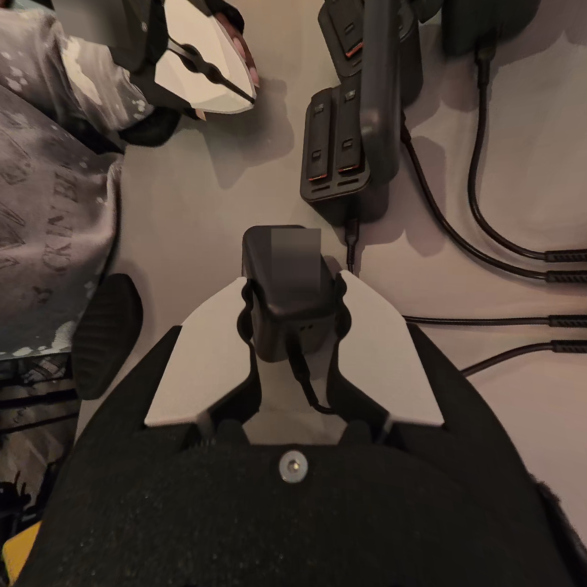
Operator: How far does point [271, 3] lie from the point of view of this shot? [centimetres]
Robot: Depth: 27.9 cm.
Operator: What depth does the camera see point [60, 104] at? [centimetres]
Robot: Approximately 37.5 cm.
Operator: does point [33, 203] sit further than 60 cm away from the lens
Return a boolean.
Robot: False
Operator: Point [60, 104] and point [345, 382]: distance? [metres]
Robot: About 0.572 m.
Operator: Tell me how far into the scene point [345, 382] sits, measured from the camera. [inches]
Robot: Point [345, 382] sits about 2.8 in away.
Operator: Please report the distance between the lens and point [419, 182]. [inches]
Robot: Its depth is about 6.7 in.
